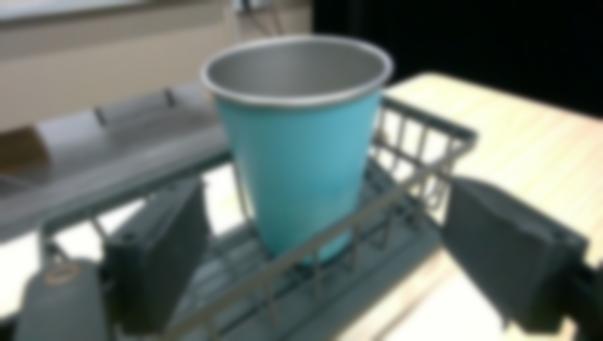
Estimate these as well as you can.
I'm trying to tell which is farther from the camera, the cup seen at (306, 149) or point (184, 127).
Point (184, 127) is further.
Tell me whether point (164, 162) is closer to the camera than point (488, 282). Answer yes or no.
no
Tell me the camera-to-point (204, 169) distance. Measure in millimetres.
The camera is 186 millimetres from point (204, 169).
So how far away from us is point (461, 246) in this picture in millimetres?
About 87 millimetres from the camera.
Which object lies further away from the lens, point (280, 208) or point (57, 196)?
Looks like point (57, 196).
